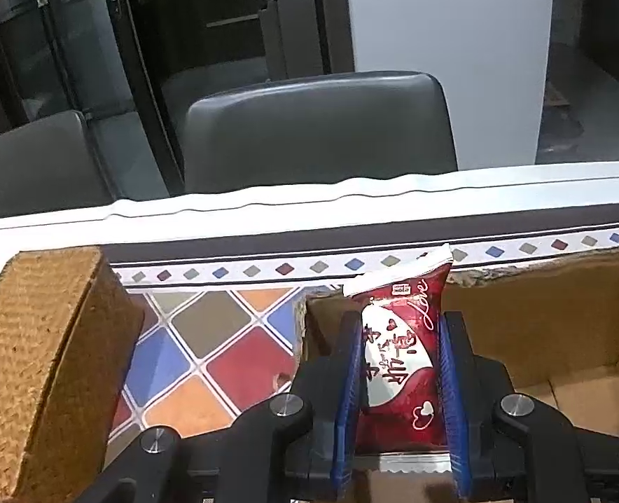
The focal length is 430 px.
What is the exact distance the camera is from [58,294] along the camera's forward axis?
1.136ft

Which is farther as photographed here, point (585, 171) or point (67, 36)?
point (67, 36)

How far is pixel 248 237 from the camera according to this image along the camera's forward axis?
1.643ft

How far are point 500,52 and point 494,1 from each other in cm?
16.3

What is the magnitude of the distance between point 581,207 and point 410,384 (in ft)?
1.457

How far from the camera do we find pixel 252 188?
1.848 feet

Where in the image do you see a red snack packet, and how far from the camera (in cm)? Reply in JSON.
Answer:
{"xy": [405, 369], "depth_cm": 10.3}

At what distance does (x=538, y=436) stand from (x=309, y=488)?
0.133ft

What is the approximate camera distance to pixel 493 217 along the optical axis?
0.446 meters

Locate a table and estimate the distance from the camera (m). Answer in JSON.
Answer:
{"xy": [76, 222], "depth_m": 0.603}

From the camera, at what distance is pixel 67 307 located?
33.2 cm

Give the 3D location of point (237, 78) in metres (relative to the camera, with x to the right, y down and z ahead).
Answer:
(-0.542, -1.172, 2.807)

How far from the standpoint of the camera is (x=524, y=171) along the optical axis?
49.3 cm

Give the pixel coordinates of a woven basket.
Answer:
[34, 369]

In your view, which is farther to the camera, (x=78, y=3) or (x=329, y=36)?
(x=78, y=3)

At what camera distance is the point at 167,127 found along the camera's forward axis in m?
1.502

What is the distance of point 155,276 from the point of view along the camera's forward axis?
483 millimetres

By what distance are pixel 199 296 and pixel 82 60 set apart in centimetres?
139.3

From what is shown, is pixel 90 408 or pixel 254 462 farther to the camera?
pixel 90 408

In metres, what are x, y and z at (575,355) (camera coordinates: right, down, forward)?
(0.186, 0.080, 0.260)
